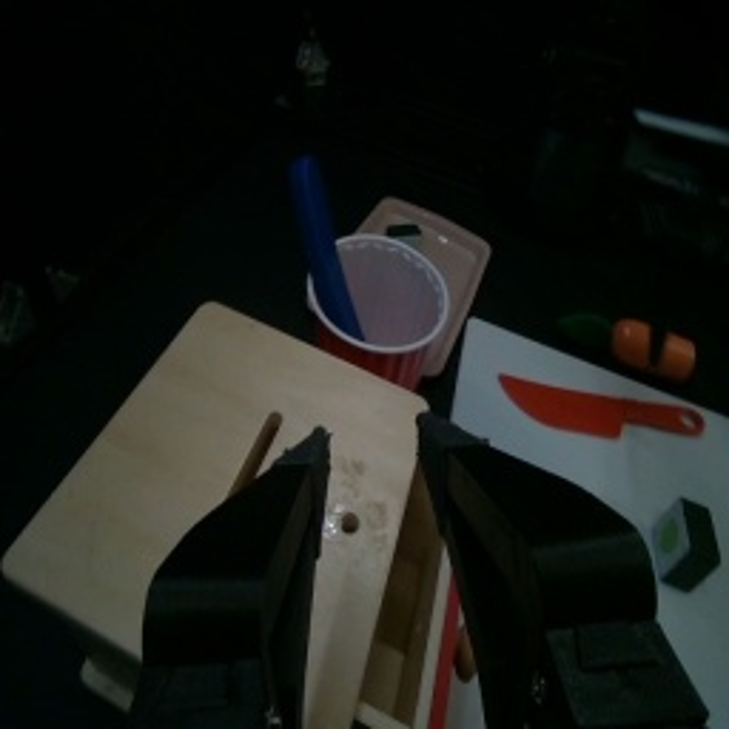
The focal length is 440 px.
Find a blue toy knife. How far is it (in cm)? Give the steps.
Pixel: (320, 229)
Opposite edges: (306, 254), (334, 247)
Span in the image = √((334 - 306)² + (254 - 247)²) = 29 px
Actual span ≈ 1.9 cm
Distance from the camera = focal length × actual span / span in the image = 440 × 1.9 / 29 = 28.8 cm
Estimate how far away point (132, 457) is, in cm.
20.4
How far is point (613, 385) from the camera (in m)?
0.43
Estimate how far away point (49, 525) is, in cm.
18.2
